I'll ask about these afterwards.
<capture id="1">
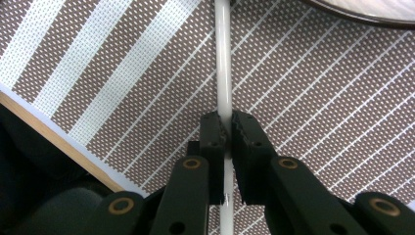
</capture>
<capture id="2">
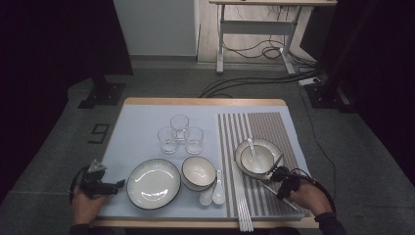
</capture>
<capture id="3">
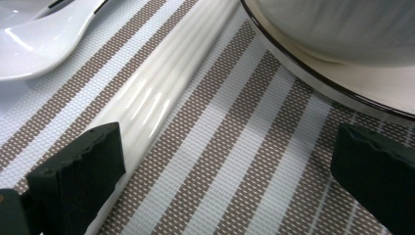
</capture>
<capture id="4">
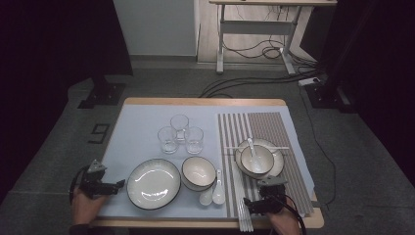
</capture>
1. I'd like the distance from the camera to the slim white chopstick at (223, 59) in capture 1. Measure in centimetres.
9.3 cm
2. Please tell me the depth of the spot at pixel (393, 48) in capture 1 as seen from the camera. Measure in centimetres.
9.4 cm
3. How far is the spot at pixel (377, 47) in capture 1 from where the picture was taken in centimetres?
9.4 cm
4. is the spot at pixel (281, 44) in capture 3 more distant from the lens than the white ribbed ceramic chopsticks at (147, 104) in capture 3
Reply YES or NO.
NO
